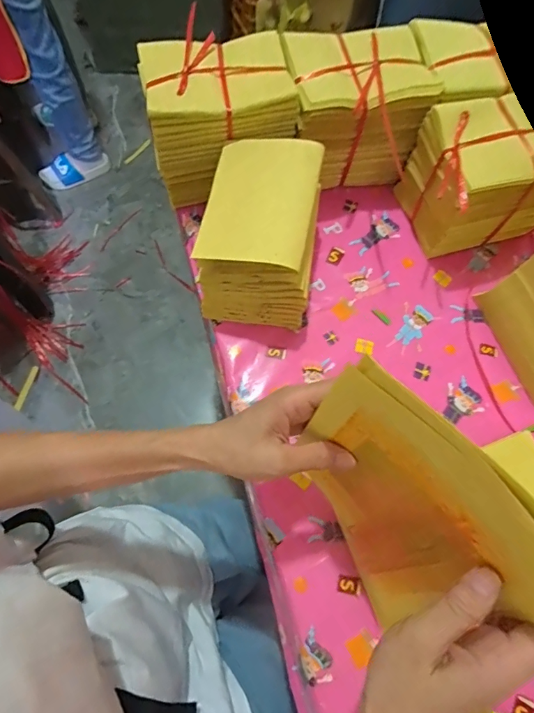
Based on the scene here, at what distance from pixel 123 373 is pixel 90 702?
40.46 inches

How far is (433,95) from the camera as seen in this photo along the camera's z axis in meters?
0.469

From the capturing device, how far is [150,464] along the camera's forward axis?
0.325 m

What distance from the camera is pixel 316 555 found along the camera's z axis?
1.346ft

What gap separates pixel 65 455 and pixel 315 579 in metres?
0.255

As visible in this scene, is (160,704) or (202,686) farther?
(202,686)

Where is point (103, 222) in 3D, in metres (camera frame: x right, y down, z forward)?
(-0.543, -0.444, 1.397)

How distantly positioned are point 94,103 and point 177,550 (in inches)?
65.17

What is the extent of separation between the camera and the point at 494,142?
1.489ft

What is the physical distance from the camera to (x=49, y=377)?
1.218 meters

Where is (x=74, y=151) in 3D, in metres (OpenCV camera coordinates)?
(-0.633, -0.674, 1.380)

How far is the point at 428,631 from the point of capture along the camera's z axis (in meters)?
0.238

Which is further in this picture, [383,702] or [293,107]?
[293,107]

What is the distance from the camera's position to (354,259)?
0.540 m

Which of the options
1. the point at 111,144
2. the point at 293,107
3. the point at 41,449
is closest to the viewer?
the point at 41,449

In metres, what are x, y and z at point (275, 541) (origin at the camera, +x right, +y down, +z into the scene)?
(0.009, 0.182, 0.414)

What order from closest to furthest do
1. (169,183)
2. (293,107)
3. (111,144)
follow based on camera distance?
(293,107) → (169,183) → (111,144)

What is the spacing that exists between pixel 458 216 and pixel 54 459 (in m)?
0.471

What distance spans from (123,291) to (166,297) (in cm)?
14.0

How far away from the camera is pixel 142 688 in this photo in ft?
1.250

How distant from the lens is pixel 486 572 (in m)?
0.241

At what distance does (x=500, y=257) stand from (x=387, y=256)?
15.3 cm

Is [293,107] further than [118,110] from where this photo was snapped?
No
